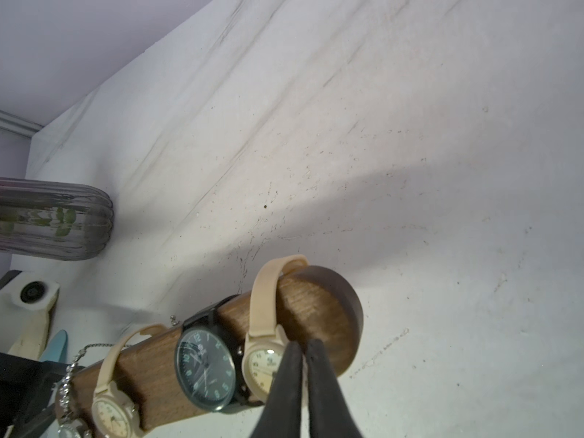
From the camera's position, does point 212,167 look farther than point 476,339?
Yes

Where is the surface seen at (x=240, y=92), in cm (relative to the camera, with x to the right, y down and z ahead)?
(-5.8, -13.5, 28.1)

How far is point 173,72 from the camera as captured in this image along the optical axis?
13.95 inches

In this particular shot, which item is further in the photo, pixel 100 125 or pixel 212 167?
pixel 100 125

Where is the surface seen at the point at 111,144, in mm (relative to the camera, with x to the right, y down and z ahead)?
(-293, -114, 411)

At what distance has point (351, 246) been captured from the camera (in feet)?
0.638

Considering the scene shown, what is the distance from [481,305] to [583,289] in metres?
0.048

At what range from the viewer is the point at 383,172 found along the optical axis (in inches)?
7.47

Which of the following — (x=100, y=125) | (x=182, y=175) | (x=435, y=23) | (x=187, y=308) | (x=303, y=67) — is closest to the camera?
(x=435, y=23)

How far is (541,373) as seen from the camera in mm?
132

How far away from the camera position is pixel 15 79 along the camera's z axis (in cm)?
48.5

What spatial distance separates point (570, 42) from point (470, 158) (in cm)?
8.5

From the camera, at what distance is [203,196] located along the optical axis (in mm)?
286

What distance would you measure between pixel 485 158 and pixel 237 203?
212 millimetres

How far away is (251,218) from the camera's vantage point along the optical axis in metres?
0.247

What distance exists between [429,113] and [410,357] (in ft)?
0.535

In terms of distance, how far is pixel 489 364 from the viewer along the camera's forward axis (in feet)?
0.471
